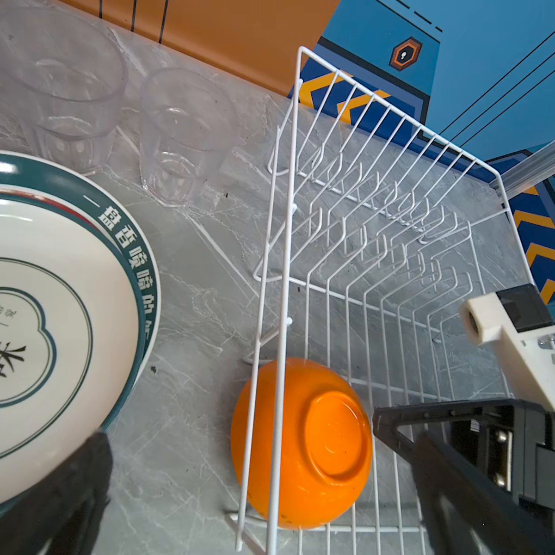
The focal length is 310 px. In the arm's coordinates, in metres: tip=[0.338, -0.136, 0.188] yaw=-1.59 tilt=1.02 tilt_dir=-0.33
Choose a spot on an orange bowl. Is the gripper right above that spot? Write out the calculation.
Orange bowl: pixel (326, 428)
Spot straight below the gripper: (155, 450)
Gap right in the picture ~ 0.093 m
Gap up in the picture ~ 0.011 m
Picture right, in the arm's axes = (cos(yaw), sin(yaw)) = (cos(-1.59), sin(-1.59)) = (-0.019, -1.000)
Picture up, in the arm's axes = (-sin(yaw), cos(yaw)) = (1.000, -0.019)
Move = gap right * picture right + gap up * picture up = 0.093 * (-0.019, -1.000) + 0.011 * (1.000, -0.019) = (0.009, -0.093) m
Goal = tip + move = (0.338, -0.136) + (0.009, -0.093) = (0.347, -0.229) m
Length of the move = sqrt(0.009**2 + (-0.093)**2) = 0.093 m
Lined up (within 0.02 m)? 0.093 >= 0.02, so no
